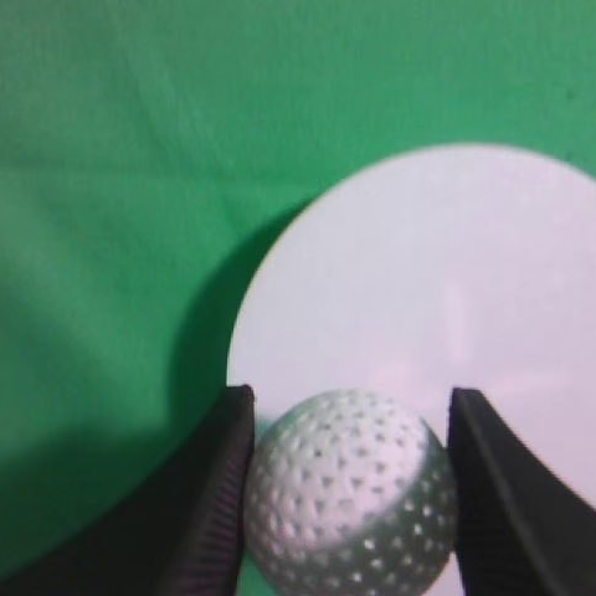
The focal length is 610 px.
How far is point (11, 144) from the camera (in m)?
0.179
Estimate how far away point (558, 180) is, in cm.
15.3
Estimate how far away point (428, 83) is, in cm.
16.4
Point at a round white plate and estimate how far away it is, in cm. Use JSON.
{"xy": [507, 298], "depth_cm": 15.7}
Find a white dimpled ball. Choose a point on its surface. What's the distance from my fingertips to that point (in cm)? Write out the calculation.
Where the fingertips would meet: at (356, 438), depth ≈ 12.0 cm
White dimpled ball: at (353, 491), depth ≈ 9.5 cm
Forward = object depth - fingertip depth = 9.5 - 12.0 = -2.5 cm
Right of the fingertips ≈ -0.1 cm
Down from the fingertips ≈ 0.1 cm
Total distance = √(forward² + right² + down²) = √((-2.5)² + (-0.1)² + 0.1²) = 2.5 cm
